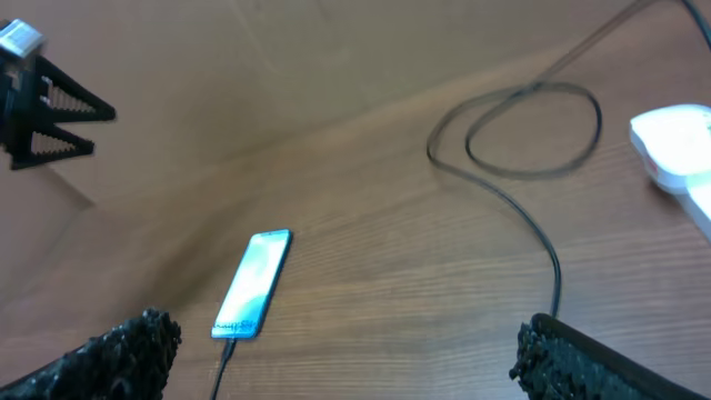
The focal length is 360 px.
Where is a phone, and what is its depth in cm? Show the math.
Location: (242, 310)
Endpoints: (232, 337), (275, 231)
Span in pixels = sqrt((275 - 232)^2 + (337 - 231)^2) = 114 px
True span: about 15.6 cm
Depth = focal length * true span / span in pixels = 360 * 15.6 / 114 = 49.3 cm
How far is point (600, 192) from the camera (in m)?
0.36
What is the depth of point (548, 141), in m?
0.43
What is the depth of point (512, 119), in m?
0.49
